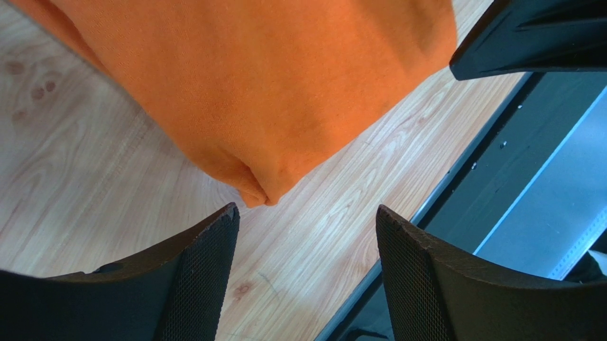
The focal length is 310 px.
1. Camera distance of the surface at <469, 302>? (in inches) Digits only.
2.5
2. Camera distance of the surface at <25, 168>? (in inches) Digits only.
5.2
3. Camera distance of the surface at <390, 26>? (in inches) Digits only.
6.9
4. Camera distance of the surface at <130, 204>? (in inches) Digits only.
6.3
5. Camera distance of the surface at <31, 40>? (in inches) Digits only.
4.6
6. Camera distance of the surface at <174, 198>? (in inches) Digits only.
6.7
